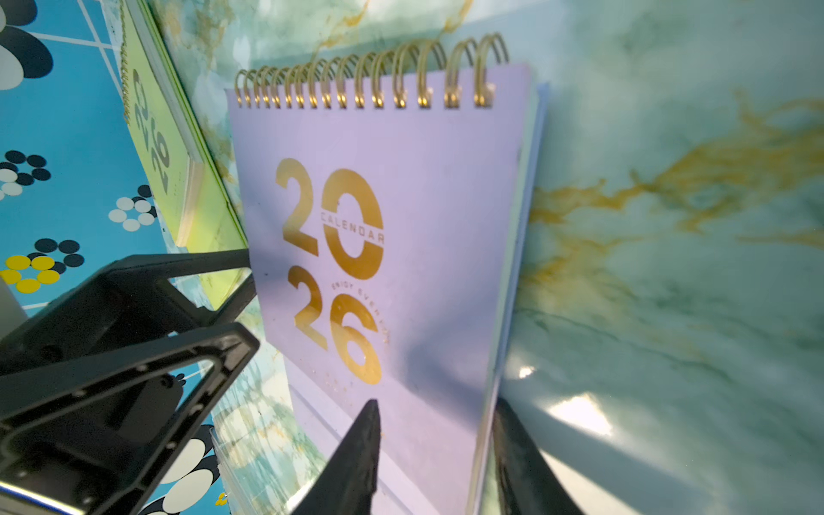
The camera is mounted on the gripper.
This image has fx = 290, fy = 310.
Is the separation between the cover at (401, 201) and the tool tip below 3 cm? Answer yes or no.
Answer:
No
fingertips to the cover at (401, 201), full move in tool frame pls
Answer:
0.9 cm left, then 6.2 cm up, then 2.0 cm forward
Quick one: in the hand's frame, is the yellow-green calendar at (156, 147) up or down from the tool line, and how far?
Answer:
5.2 cm up
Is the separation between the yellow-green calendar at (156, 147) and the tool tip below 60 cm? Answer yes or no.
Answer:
Yes
